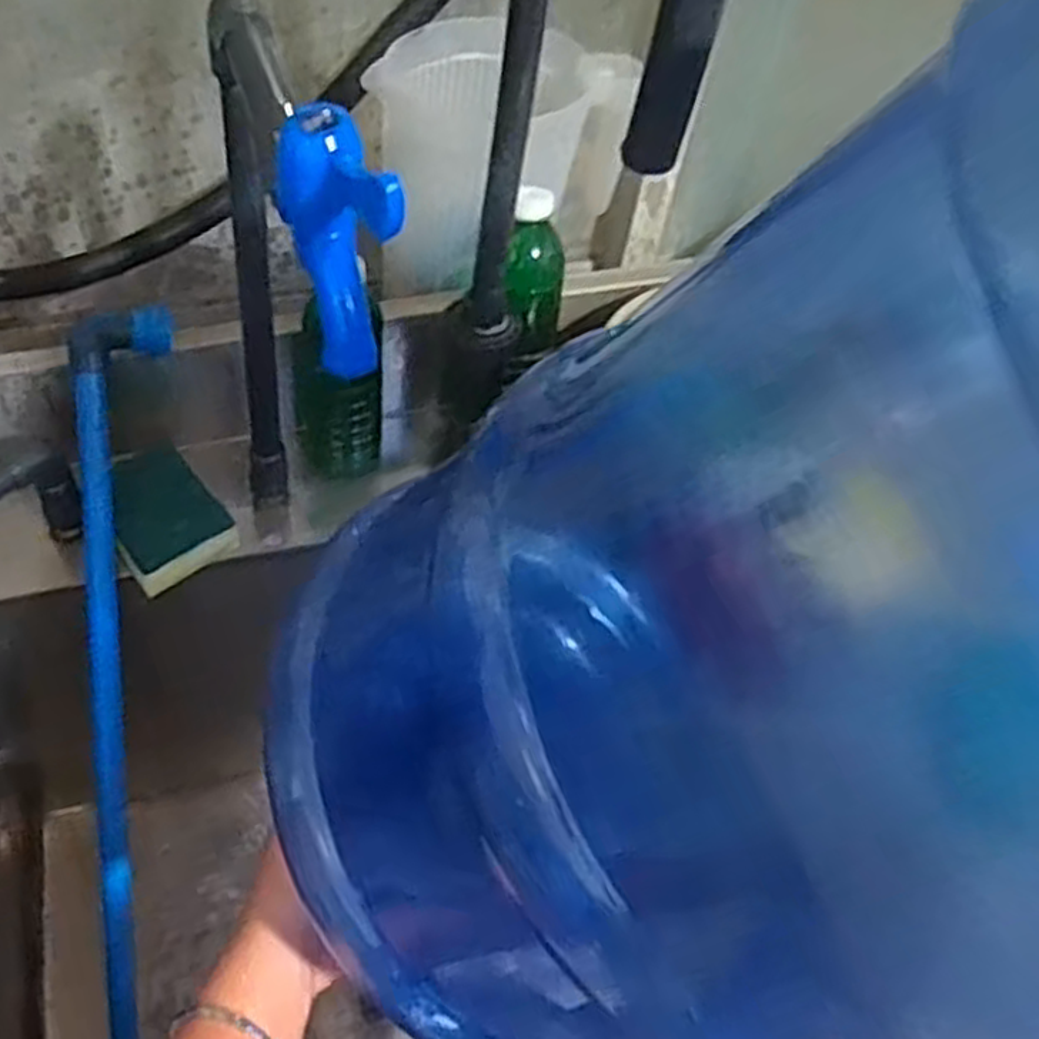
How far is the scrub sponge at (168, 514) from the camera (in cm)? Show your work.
Edges: (117, 457), (189, 576)
True size ≈ 10.1 cm
Size in the image = √((189 - 117)² + (576 - 457)²) = 139 px
Focal length ≈ 980 px
Distance from the camera = focal length · true size / size in the image = 980 · 10.1 / 139 = 71.2 cm
